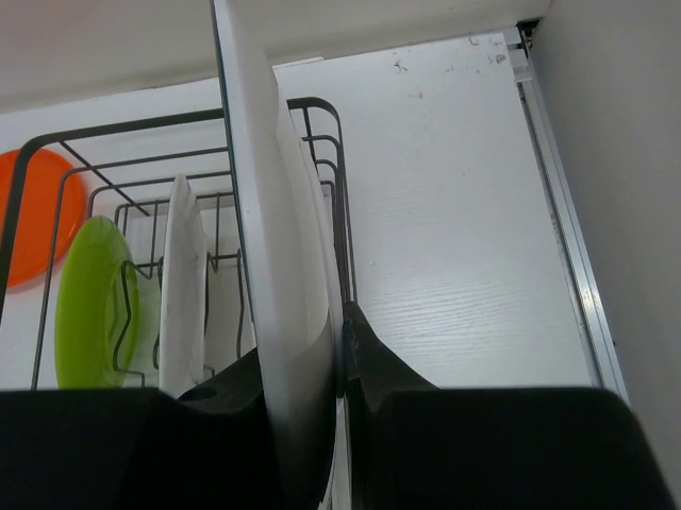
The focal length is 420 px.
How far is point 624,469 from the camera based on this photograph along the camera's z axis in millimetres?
30

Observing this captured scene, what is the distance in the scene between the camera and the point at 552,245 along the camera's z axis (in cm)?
36.2

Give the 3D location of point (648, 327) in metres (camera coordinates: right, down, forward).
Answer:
(0.239, 0.055, 0.324)

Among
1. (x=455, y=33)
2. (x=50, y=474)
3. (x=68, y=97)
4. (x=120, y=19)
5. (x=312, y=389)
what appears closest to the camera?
(x=50, y=474)

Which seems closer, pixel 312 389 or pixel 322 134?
pixel 312 389

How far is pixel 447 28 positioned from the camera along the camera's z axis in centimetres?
43.4

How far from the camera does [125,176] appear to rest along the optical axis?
17.01 inches

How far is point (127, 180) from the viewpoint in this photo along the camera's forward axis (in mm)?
430

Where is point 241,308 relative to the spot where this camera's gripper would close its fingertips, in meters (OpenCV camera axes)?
(-0.085, 0.026, 0.225)

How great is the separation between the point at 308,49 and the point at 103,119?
23.7 cm

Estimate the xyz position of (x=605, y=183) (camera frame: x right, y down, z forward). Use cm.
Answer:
(22.7, -6.4, 35.9)

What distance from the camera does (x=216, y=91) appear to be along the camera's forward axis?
1.475 feet

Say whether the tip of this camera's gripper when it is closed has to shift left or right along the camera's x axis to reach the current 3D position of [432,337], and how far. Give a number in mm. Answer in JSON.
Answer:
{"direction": "right", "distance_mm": 80}

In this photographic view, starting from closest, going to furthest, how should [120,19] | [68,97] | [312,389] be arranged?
[312,389], [120,19], [68,97]

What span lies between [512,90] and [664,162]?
160 mm

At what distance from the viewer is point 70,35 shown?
0.40 m

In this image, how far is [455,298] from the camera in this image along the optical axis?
35.9 cm

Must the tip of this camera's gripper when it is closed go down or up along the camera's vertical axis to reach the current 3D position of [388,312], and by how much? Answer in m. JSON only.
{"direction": "down", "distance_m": 0.028}

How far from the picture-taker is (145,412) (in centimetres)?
3.5

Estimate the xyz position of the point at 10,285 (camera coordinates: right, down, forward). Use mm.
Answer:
(-323, 27, 404)

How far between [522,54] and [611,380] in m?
0.33

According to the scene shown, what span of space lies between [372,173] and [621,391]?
28.0 cm

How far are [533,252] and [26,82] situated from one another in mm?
544

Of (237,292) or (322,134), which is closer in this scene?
(237,292)

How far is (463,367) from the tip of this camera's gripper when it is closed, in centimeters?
23.0

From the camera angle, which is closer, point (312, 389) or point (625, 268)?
point (312, 389)

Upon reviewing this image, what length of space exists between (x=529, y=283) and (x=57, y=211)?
1.375 feet
